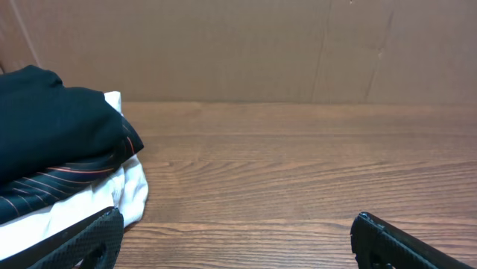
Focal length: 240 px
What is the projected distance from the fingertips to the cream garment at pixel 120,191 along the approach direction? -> Still 15.0 centimetres.
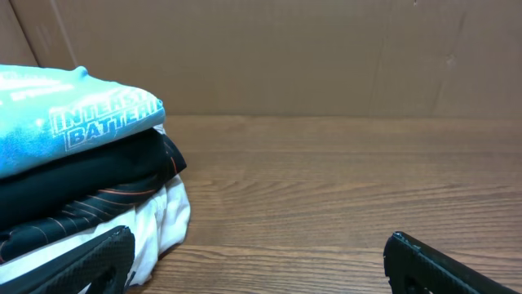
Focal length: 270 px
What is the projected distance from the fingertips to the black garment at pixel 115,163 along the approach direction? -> Still 15.1 centimetres.
